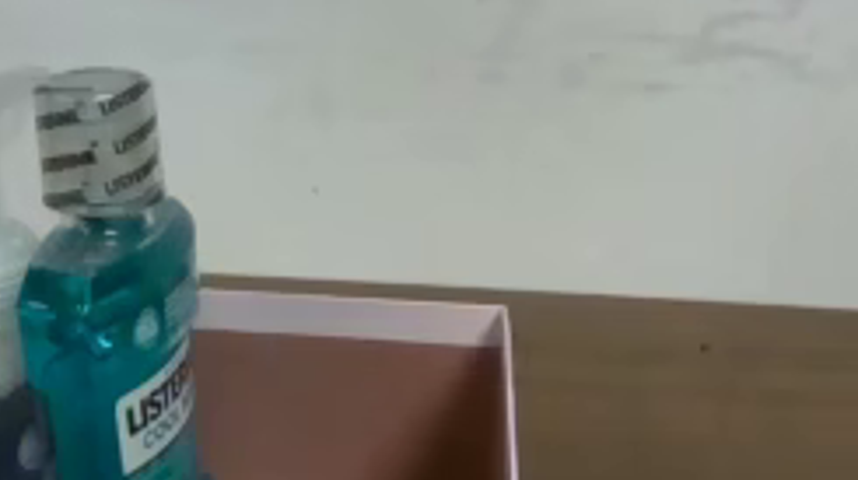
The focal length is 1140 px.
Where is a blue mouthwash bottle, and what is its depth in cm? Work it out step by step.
Location: (110, 268)
Edges: (29, 375), (186, 363)
Apparent size = √((186 − 29)² + (375 − 363)²) = 157 px
True size ≈ 4.4 cm
Distance = focal length × true size / apparent size = 1140 × 4.4 / 157 = 31.9 cm
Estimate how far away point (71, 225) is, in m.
0.311
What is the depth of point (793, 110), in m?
0.568
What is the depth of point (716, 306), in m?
0.614
